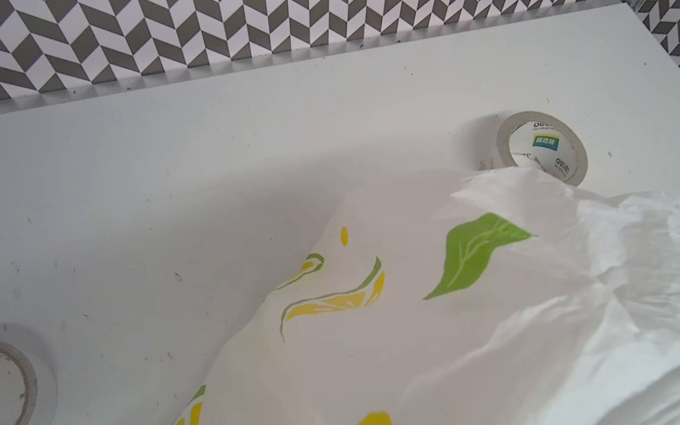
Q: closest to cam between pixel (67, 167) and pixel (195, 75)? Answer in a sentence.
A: Pixel (67, 167) is closer.
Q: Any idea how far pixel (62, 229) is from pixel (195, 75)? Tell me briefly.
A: Approximately 22.2 cm.
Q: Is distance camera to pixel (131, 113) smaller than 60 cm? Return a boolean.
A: true
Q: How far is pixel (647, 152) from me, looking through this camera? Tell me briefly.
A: Looks like 50.8 cm.
